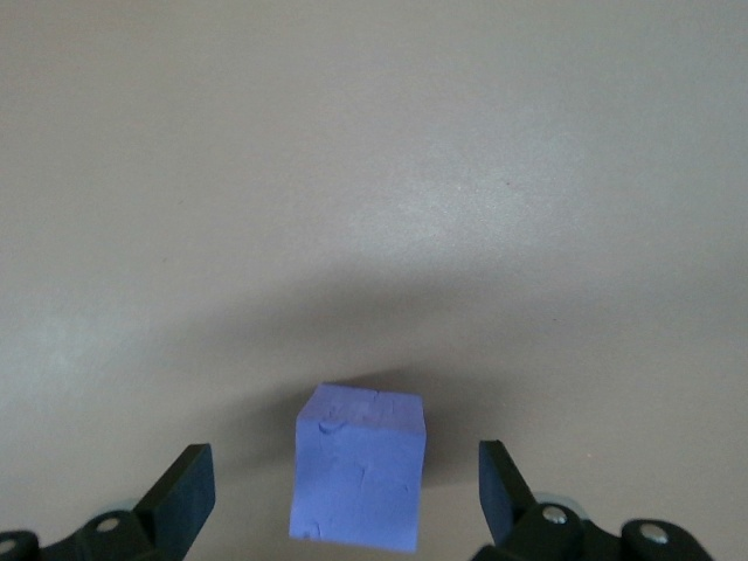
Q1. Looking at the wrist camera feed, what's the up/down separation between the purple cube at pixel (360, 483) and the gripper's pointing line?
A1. down: 4.6 cm

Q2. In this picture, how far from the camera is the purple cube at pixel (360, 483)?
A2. 22.2 cm

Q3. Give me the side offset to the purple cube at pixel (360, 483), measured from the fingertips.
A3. right: 0.3 cm

